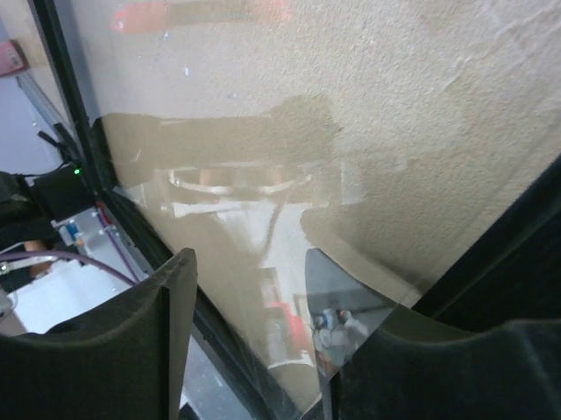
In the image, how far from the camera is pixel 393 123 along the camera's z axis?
0.112 metres

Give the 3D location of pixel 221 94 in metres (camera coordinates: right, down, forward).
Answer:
(-0.027, -0.053, 0.173)

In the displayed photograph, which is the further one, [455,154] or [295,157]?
[295,157]

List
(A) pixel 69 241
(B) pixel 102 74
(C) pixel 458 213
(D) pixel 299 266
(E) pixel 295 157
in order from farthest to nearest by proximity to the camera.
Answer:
(A) pixel 69 241 → (B) pixel 102 74 → (D) pixel 299 266 → (E) pixel 295 157 → (C) pixel 458 213

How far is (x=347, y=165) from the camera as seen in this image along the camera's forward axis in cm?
13.4

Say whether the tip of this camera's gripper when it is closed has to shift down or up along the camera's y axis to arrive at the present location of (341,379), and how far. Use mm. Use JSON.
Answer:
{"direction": "down", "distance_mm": 22}

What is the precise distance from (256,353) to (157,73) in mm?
228

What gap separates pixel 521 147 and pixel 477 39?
0.086 ft

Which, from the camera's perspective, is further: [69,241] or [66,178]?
[69,241]

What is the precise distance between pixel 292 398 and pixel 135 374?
0.853 feet

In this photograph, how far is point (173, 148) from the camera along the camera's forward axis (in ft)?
0.813

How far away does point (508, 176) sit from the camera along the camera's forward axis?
0.095 metres

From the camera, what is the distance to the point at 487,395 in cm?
4.0

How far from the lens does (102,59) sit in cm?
27.2

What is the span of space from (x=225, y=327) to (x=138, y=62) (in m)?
0.223

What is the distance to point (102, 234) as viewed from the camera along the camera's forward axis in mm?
583

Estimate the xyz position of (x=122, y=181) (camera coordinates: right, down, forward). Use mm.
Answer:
(-169, -30, 396)

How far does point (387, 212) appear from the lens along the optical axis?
0.130 metres

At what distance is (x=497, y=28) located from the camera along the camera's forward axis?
82mm

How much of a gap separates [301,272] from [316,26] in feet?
0.383

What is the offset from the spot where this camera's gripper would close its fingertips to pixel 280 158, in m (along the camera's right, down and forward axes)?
(0.011, -0.039, 0.013)

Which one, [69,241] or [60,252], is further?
[69,241]

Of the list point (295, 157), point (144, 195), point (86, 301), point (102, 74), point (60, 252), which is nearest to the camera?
point (295, 157)

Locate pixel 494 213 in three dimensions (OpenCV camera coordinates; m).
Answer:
(0.055, 0.001, 0.102)

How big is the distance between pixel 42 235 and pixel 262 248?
0.354m

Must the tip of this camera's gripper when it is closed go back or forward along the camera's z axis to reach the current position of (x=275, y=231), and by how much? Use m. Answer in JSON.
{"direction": "forward", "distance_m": 0.045}

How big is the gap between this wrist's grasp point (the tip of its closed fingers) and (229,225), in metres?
0.088
